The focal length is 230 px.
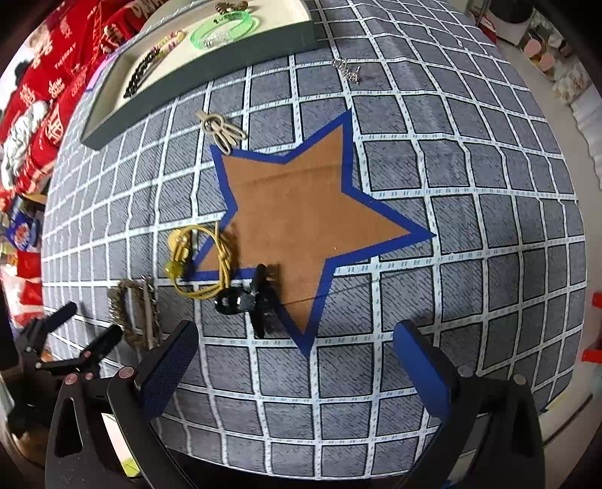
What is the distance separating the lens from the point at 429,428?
4.42 inches

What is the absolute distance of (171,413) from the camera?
152mm

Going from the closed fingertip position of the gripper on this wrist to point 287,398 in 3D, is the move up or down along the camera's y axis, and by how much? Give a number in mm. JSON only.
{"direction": "down", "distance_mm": 58}

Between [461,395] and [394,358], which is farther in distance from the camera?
[394,358]

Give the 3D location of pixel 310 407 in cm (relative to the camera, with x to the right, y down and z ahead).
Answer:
(1.1, 10.0, 13.0)

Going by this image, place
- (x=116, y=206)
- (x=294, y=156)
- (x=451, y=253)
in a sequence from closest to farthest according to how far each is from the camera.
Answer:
1. (x=451, y=253)
2. (x=294, y=156)
3. (x=116, y=206)

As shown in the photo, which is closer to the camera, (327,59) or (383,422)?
(383,422)

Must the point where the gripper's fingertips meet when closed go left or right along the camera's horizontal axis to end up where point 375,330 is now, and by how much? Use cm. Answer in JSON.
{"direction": "right", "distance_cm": 4.6}

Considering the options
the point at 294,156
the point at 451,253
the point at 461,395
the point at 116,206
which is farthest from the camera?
the point at 116,206

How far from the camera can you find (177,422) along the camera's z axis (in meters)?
0.15

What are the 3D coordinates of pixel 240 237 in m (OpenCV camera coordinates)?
(-0.035, -0.012, 0.145)

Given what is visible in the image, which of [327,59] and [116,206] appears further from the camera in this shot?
[116,206]

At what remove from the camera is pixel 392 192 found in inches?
5.06

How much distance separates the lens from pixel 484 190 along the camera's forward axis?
0.12 m

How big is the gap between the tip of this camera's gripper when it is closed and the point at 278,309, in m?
0.01

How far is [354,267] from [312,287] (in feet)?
0.09

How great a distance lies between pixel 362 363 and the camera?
0.13 meters

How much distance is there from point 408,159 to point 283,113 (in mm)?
93

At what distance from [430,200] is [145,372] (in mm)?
170

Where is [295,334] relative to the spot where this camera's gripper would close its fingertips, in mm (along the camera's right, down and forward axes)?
(-1, 10, 6)

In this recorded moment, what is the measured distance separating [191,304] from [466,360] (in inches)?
7.67

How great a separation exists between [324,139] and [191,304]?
14.5 cm

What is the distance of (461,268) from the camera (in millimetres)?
116

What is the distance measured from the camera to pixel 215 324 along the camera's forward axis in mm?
146

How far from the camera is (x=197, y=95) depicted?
0.538ft

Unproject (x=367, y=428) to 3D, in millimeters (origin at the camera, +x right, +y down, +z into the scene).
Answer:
(50, 119, 122)
